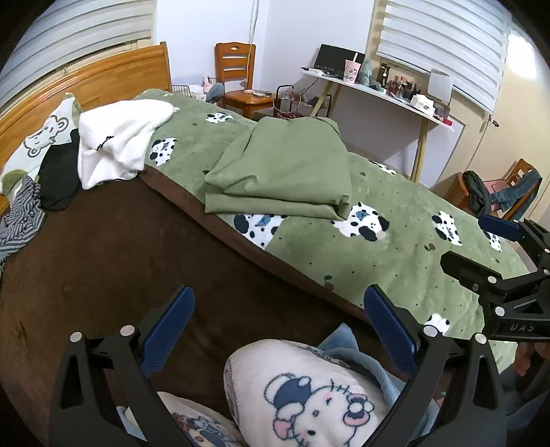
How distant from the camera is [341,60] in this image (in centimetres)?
113.9

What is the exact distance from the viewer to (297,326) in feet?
1.123

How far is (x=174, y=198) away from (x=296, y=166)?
300mm

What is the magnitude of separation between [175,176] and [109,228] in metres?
0.241

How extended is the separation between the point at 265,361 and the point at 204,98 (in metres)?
1.435

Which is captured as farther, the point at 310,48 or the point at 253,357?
the point at 310,48

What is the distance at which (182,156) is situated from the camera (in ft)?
1.601

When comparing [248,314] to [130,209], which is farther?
[130,209]

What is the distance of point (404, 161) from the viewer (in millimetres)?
1390

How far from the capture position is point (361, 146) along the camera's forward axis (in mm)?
1560

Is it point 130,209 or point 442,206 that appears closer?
point 442,206

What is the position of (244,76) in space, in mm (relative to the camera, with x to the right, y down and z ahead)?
(-281, -1337, 1503)

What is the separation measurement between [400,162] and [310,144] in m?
1.383

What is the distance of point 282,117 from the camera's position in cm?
147.8

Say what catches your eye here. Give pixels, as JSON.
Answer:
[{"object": "slatted blinds", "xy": [443, 44]}]

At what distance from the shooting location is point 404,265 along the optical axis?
1.024ft

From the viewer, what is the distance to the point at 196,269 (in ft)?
1.322

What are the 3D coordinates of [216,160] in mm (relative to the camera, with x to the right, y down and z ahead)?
(-145, -161, 478)
